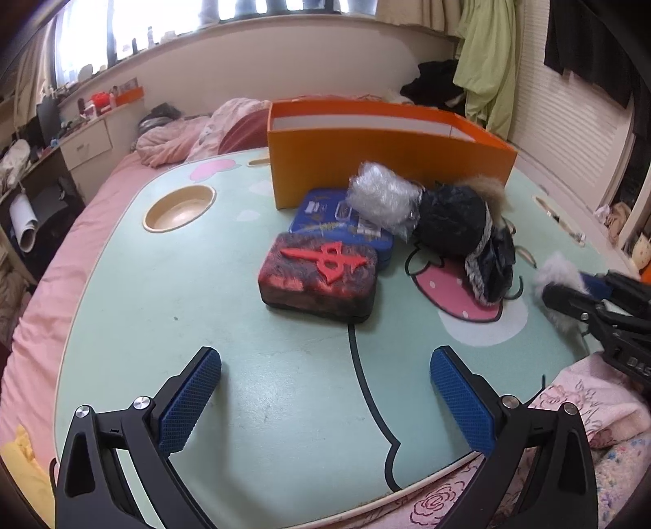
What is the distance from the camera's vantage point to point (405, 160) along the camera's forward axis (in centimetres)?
18.2

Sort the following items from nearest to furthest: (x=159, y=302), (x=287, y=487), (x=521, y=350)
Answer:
(x=287, y=487) < (x=521, y=350) < (x=159, y=302)

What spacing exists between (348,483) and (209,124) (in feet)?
2.838

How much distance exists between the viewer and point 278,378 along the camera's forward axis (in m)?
0.111

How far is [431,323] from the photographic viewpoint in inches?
5.12

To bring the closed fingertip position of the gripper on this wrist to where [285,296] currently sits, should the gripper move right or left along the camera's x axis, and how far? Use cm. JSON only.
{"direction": "left", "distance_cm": 1.9}

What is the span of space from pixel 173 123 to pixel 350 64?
98.2 cm

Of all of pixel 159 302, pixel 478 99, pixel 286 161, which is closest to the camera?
pixel 159 302

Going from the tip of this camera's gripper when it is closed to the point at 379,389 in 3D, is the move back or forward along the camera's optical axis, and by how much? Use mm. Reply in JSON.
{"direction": "back", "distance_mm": 23}

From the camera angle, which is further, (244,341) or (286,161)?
(286,161)

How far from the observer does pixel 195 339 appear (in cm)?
12.2

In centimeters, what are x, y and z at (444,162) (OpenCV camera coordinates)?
(10.3, -9.9, 18.4)

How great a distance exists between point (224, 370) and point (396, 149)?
0.623 feet

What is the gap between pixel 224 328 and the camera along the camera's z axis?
0.127 metres

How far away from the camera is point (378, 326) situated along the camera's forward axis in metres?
0.130

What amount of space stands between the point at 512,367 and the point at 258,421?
139 mm

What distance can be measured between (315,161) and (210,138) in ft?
2.055

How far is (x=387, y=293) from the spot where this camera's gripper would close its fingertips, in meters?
0.046

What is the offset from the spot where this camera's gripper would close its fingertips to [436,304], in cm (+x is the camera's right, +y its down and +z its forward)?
(6.6, -1.8, 0.8)

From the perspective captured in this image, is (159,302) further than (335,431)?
Yes

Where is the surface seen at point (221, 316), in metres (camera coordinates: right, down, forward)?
(-0.058, 0.022, 0.132)

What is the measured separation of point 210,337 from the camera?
123 millimetres

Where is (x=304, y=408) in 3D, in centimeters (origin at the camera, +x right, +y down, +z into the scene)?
(-0.9, 5.9, 10.1)

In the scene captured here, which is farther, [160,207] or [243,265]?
[160,207]

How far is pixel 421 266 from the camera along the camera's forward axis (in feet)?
0.519

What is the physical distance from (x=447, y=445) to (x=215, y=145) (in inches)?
30.47

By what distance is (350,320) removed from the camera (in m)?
0.132
